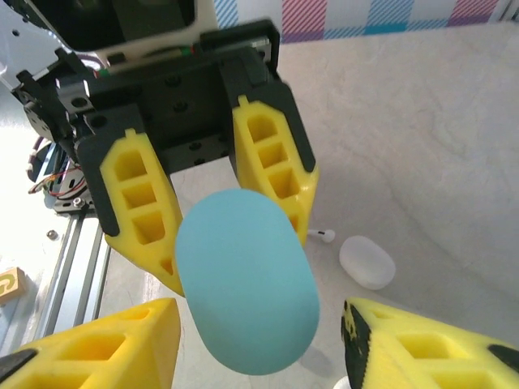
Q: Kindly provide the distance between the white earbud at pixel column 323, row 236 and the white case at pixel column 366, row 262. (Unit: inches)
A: around 2.2 in
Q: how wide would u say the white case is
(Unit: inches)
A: around 2.3 in
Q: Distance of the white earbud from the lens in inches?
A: around 14.2 in
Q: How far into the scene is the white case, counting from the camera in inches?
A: around 12.8 in
